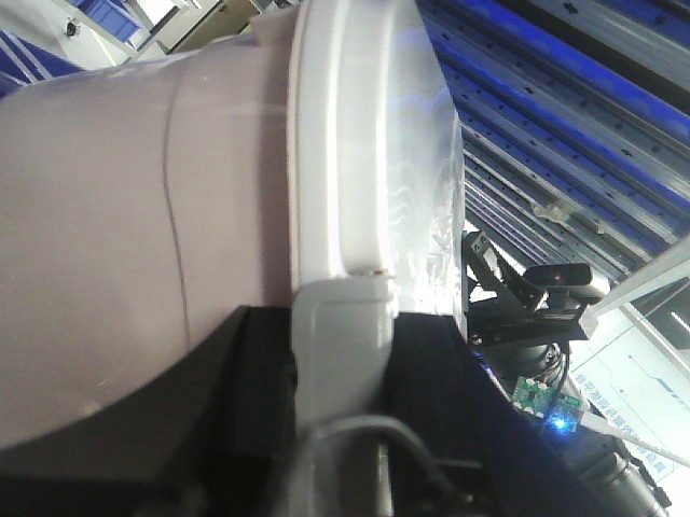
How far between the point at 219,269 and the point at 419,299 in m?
0.071

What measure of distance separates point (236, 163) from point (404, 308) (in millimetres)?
63

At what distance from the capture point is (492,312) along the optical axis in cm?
40.3

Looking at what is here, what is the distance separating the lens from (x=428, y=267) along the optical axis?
186 millimetres

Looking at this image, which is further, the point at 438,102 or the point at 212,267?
the point at 438,102

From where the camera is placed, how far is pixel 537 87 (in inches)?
20.50

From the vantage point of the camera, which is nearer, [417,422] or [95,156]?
[417,422]

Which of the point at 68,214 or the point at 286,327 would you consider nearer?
the point at 286,327

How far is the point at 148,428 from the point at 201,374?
0.017 metres

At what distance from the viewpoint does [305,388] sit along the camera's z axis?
0.314ft

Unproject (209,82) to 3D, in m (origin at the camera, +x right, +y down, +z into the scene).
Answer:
(-0.032, -0.040, 0.138)

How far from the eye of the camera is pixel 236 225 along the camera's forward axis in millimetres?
118

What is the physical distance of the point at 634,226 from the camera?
68.5cm

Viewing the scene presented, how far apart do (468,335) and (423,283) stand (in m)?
0.241

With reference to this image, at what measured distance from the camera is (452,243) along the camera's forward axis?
0.798ft

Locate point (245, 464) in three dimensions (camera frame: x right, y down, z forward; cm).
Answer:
(-1.2, 3.2, 7.4)

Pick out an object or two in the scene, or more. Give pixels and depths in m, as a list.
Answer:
- white bin (130, 214): 0.157 m

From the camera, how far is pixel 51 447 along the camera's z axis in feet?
0.200
